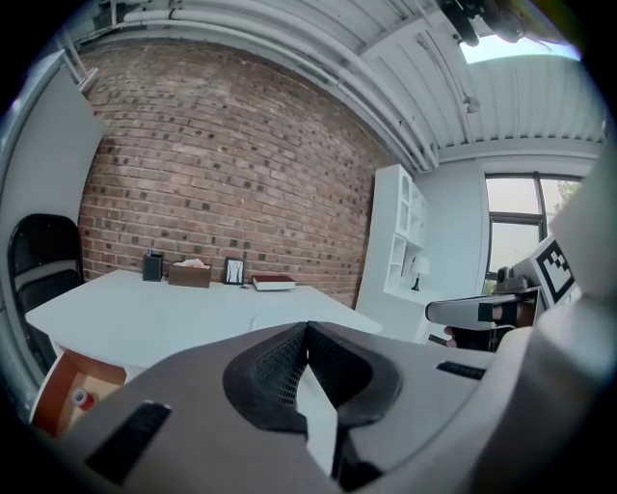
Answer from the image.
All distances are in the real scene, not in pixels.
* **distance the spot at (404, 335) to the spot at (347, 258):** 0.80 m
* **the spot at (229, 261)-to-spot at (404, 156) depth gap:** 1.08 m
* **farther of the spot at (291, 215) and the spot at (368, 322):** the spot at (291, 215)
* **the spot at (316, 178) camera range:** 1.06 m
* **the spot at (347, 258) z distance from camera:** 1.31 m
* **camera range to the spot at (404, 335):** 0.92 m
